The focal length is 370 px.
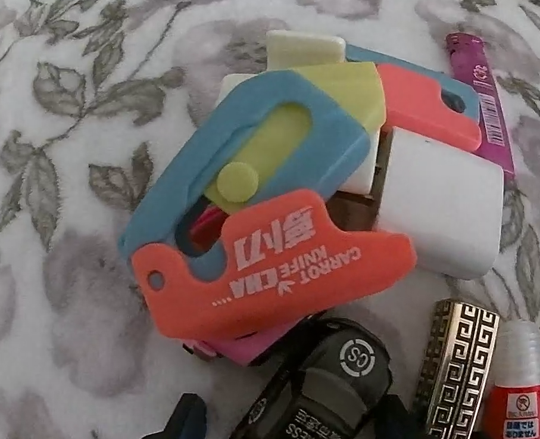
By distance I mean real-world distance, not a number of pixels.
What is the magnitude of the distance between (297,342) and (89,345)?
7.9 centimetres

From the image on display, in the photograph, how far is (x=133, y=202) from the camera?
0.447ft

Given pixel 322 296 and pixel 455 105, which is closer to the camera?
pixel 322 296

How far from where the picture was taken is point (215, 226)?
0.099m

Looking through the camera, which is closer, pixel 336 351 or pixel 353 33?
pixel 336 351

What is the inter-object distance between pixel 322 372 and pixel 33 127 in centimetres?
17.1

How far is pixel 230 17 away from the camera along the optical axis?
16.6 centimetres

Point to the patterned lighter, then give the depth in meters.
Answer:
(458, 376), 0.099 meters

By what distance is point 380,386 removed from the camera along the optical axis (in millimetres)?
100

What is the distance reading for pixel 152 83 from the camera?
0.505ft

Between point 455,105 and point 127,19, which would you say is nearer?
point 455,105

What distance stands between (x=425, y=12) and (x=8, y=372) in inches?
10.55

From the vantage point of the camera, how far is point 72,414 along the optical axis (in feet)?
0.366

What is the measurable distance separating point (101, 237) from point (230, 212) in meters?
0.068

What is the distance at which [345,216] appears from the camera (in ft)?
0.355

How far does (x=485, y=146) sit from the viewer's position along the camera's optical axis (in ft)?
0.428

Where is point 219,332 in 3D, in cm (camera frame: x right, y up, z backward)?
(-1.3, -2.9, -9.1)

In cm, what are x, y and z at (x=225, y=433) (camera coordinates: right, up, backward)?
(-1.6, -7.3, -10.9)
